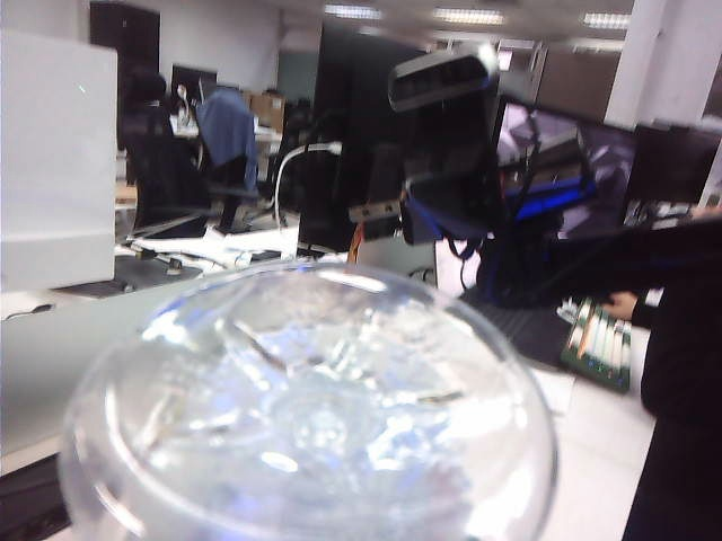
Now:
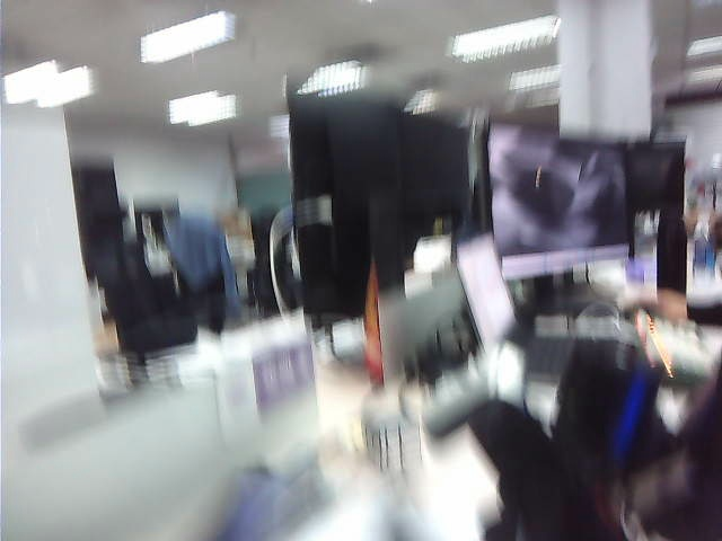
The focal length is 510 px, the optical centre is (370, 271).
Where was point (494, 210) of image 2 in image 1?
hidden
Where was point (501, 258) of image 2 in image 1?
hidden
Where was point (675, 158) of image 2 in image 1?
[708, 150]
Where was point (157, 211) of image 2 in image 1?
[195, 75]
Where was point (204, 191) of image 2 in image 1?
[245, 63]
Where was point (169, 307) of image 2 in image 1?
[188, 184]
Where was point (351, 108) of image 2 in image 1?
[381, 56]
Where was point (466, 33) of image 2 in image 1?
out of view
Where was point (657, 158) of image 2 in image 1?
[687, 149]
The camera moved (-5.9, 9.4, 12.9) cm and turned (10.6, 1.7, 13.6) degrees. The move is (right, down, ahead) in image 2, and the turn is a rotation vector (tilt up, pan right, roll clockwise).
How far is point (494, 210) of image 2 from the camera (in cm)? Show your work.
Same point in image 1: hidden, so can't triangulate
Estimated depth: about 124.2 cm
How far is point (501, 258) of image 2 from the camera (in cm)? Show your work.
Same point in image 1: hidden, so can't triangulate
Estimated depth: about 125.6 cm
